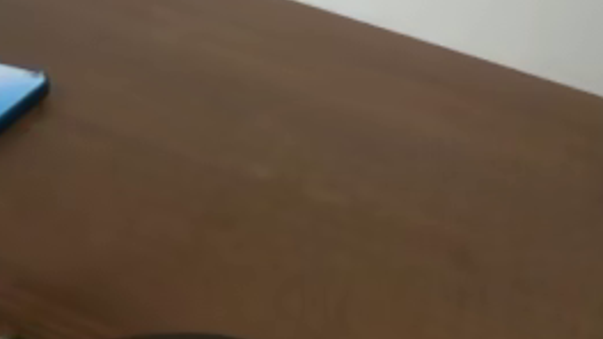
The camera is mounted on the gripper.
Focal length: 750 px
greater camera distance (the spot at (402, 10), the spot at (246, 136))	spot at (402, 10)
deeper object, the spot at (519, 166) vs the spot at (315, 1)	spot at (315, 1)
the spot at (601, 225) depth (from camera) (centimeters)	43.9
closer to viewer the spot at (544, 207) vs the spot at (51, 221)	spot at (51, 221)
